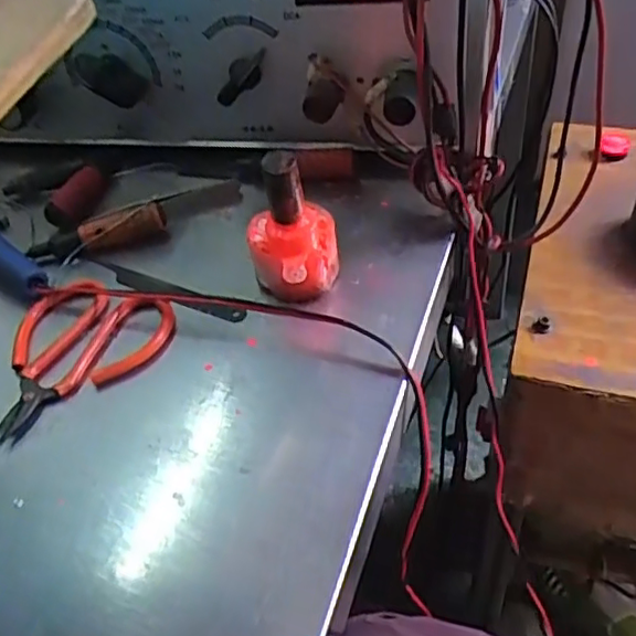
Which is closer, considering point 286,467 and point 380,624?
point 286,467

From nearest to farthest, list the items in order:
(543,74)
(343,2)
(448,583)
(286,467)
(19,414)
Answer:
(286,467) → (19,414) → (343,2) → (543,74) → (448,583)

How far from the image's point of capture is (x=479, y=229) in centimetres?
43.5

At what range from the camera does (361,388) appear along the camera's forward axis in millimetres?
327

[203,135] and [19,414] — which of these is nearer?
[19,414]

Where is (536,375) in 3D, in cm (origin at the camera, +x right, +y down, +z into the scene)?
(15.0, 4.0, 46.0)

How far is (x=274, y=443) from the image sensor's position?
0.993ft

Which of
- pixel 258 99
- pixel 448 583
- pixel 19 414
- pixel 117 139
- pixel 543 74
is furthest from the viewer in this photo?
pixel 448 583

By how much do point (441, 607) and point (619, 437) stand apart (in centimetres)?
61.3

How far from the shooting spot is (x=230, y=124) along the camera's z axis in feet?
1.541

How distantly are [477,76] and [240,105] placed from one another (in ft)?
0.540

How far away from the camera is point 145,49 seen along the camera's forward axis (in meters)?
0.443

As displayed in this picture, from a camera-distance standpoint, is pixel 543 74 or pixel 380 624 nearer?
pixel 380 624

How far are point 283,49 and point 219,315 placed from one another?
17.8 cm

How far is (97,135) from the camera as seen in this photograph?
500 millimetres

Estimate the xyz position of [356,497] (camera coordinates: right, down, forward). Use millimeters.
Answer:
(16, 75, 277)

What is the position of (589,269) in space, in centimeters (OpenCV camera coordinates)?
(21.5, -3.8, 53.0)

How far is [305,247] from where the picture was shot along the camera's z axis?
34.5 centimetres

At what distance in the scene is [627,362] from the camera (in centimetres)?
45.8

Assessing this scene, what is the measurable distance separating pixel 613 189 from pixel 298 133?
31.7 centimetres

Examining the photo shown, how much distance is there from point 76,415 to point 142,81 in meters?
0.249

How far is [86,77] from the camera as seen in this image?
0.463 m

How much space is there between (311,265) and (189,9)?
19.3 cm
